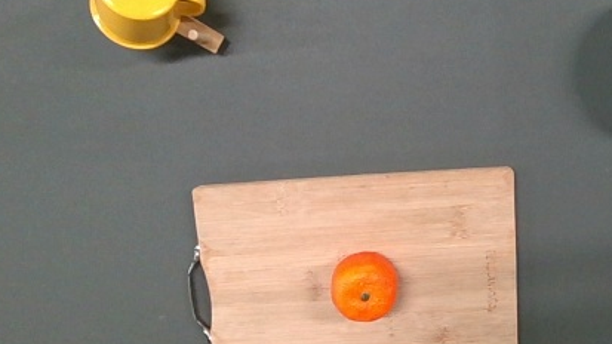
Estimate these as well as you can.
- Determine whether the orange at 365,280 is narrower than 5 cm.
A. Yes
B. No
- B
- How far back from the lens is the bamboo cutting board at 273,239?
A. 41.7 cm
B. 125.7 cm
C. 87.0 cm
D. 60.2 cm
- D
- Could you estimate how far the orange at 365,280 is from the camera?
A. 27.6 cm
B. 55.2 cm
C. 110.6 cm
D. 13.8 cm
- B
